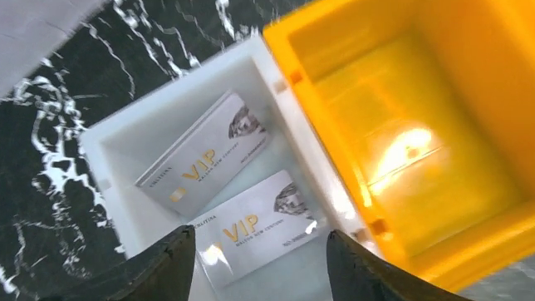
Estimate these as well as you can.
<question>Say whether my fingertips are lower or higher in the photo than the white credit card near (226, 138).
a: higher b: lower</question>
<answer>b</answer>
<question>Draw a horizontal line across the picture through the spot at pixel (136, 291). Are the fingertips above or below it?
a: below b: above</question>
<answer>b</answer>
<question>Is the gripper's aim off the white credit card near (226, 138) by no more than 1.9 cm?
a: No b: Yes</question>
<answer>a</answer>
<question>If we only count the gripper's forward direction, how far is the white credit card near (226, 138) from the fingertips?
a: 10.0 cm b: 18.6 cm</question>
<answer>a</answer>
